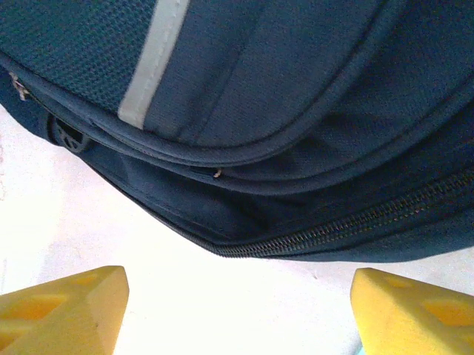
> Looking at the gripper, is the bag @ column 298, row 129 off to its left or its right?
right
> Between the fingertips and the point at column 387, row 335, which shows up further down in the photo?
the point at column 387, row 335
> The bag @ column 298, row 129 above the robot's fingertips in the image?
yes
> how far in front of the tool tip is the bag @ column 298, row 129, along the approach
24 mm
